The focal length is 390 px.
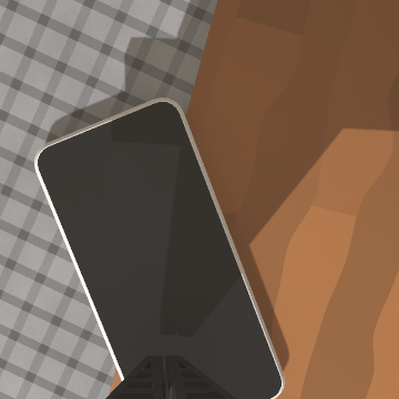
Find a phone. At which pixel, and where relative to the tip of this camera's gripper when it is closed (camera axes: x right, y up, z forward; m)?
(157, 248), offset (-0.003, 0.049, 0.006)

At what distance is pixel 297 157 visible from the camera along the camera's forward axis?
0.182m

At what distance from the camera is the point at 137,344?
0.172m

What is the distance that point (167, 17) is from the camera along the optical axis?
17.2cm

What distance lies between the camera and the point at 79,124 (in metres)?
0.171

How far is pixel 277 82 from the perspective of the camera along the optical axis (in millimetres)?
178

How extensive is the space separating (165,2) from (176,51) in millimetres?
22

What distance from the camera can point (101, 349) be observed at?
7.11 inches

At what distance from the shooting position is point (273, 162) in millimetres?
181

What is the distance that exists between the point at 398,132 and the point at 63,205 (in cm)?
15.1

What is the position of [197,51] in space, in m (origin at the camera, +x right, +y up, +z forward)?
(-0.001, 0.066, 0.175)

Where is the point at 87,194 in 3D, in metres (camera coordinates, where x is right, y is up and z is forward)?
(-0.049, 0.002, 0.164)

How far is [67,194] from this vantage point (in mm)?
163
